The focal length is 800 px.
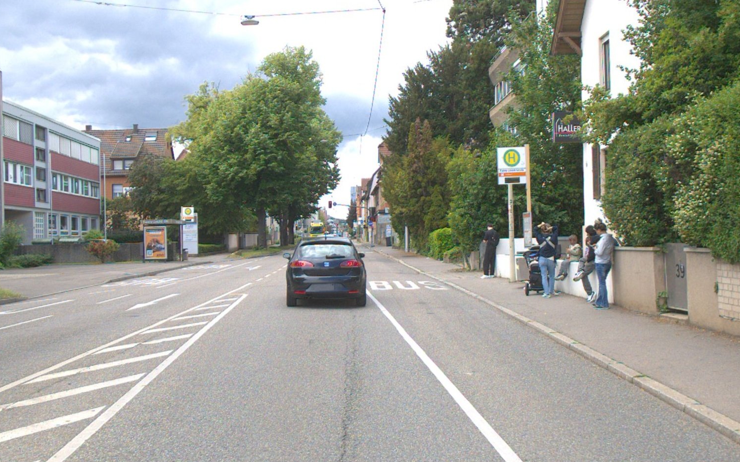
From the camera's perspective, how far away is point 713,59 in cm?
1260

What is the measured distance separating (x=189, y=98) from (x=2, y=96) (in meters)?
29.4

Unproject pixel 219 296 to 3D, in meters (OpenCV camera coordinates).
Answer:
(-3.61, 1.49, 18.97)

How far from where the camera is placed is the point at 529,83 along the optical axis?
29888 millimetres

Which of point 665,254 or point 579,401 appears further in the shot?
point 665,254

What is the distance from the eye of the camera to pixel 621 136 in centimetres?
1385

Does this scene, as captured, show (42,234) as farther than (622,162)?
Yes

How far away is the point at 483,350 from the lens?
10.1 metres

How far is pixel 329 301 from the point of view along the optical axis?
17233 mm

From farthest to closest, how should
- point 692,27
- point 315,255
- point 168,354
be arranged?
point 315,255 → point 692,27 → point 168,354

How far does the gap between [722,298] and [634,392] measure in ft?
14.0

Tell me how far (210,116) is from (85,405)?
64.5 meters

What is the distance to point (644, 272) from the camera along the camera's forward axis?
13706 mm

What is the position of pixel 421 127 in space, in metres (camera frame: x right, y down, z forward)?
(3.00, -5.80, 47.03)

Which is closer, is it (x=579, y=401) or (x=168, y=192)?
(x=579, y=401)

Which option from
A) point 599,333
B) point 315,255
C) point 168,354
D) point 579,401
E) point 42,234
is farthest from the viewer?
point 42,234

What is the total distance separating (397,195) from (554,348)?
38132mm

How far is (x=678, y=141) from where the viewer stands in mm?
11566

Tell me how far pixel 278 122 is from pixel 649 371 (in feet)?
198

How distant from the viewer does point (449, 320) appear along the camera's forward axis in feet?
44.7

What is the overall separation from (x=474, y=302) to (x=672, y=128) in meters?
6.58

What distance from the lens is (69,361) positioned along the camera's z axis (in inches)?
367

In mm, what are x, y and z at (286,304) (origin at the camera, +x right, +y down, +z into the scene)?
(-1724, 1448, 16496)
